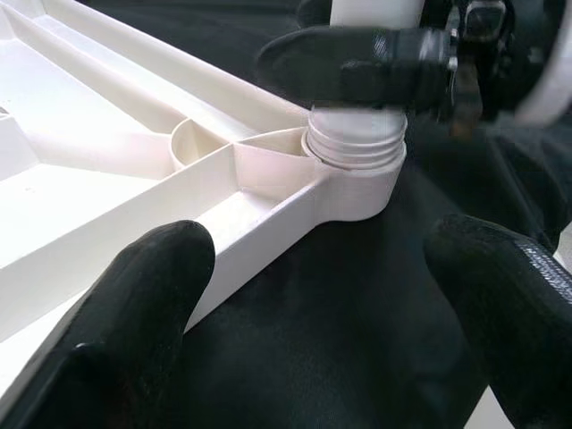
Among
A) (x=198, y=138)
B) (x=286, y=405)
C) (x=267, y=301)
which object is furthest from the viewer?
(x=198, y=138)

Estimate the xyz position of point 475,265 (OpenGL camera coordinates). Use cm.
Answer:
(3.9, -1.1, -7.7)

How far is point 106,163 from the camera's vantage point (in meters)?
0.187

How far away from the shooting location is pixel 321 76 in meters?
0.126

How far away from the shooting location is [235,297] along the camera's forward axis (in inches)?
5.78

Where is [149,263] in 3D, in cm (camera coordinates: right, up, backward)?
(-2.8, -0.9, -7.1)

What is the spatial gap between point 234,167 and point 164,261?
0.338ft

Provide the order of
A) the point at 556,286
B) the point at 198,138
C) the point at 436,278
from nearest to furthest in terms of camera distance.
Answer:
the point at 556,286 → the point at 436,278 → the point at 198,138

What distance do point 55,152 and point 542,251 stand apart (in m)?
0.213

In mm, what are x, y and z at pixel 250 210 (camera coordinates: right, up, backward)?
(-18, 2, -172)

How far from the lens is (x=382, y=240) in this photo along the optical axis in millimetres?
172

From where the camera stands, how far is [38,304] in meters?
0.126

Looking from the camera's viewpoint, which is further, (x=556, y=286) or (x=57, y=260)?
(x=57, y=260)

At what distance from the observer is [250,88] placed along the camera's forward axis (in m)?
0.206

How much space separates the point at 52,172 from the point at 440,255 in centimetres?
19.3

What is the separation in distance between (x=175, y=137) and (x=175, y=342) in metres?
0.122

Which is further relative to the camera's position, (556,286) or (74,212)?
(74,212)

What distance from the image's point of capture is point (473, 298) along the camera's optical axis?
77 millimetres

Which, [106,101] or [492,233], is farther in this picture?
[106,101]

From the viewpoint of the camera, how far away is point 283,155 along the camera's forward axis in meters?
0.160

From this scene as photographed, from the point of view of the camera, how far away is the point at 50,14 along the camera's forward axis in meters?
0.347

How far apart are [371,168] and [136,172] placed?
11.8cm

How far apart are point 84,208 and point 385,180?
14.2cm
